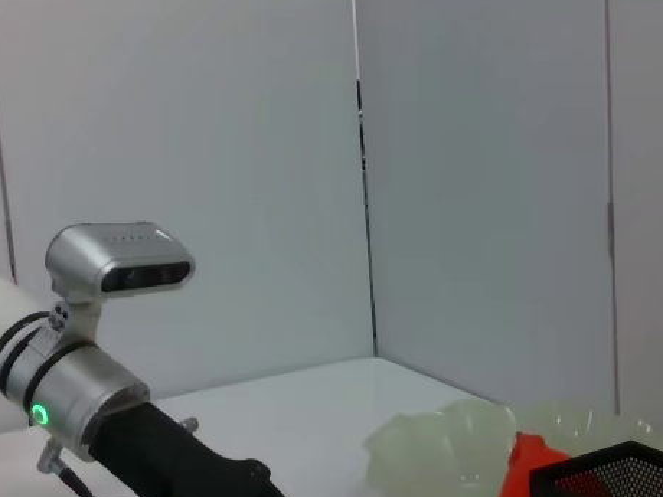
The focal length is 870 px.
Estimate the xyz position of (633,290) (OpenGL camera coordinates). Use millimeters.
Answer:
(238, -33, -688)

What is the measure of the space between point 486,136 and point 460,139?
4.4 centimetres

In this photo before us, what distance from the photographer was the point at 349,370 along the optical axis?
101.5 cm

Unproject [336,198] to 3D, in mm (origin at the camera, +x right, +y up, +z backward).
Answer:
(6, 60, -1037)

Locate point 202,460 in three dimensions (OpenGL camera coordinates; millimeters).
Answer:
(-73, -121, -505)

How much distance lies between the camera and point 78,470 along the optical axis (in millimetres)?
764

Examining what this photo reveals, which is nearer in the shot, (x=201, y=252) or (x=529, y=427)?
(x=529, y=427)

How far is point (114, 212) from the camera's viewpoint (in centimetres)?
92.5

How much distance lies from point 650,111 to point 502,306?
259 mm

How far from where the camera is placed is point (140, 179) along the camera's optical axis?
3.061 feet

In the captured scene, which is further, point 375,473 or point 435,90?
point 435,90

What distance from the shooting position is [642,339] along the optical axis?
2.254 ft

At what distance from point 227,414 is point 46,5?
446 mm

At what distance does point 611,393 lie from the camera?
2.380 feet

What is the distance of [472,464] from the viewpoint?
0.666m

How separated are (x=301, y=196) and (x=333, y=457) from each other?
1.168 feet

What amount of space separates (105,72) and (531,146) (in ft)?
1.447

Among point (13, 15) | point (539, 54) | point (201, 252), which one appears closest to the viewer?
point (539, 54)

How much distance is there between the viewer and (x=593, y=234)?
718 millimetres

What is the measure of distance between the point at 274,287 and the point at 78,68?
0.320 meters

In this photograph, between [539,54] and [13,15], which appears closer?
[539,54]

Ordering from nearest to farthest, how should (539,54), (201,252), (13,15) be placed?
(539,54) < (13,15) < (201,252)

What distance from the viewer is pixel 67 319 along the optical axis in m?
0.539
